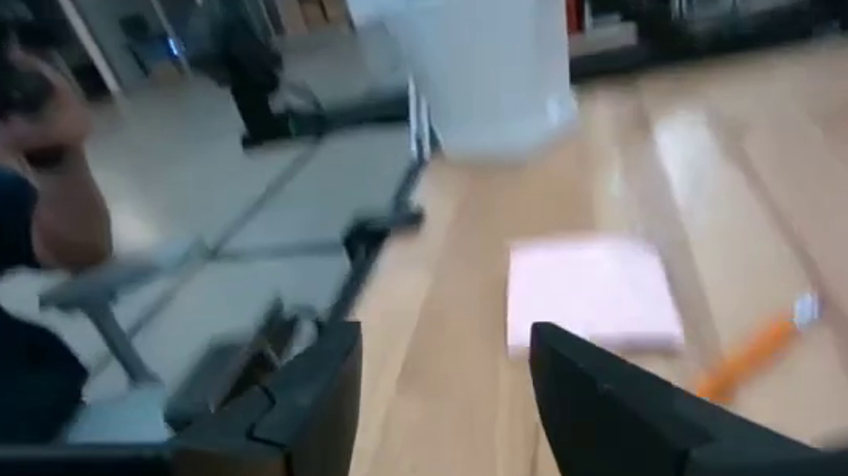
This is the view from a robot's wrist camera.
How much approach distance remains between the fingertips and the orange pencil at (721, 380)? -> The forward offset of the orange pencil at (721, 380) from the gripper's fingertips along the gripper's pointing direction is 7.1 cm.
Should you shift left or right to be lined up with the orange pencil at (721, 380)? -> Measured against the claw, the orange pencil at (721, 380) lies right.
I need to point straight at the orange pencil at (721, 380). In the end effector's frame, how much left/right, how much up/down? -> Aligning the claw with the orange pencil at (721, 380) in gripper coordinates takes 11.5 cm right and 5.9 cm down.
